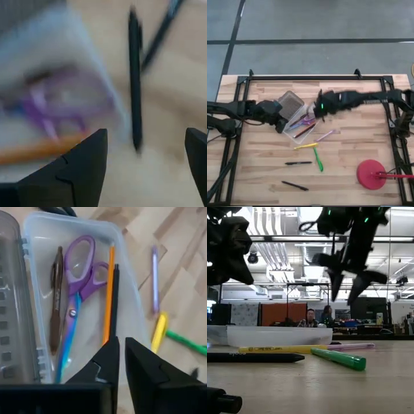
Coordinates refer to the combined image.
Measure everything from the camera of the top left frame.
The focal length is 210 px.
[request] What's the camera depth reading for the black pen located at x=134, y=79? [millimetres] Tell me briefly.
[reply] The depth is 214 mm.
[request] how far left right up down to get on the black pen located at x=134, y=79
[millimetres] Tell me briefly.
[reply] It needs 9 mm to the left and 5 mm up.
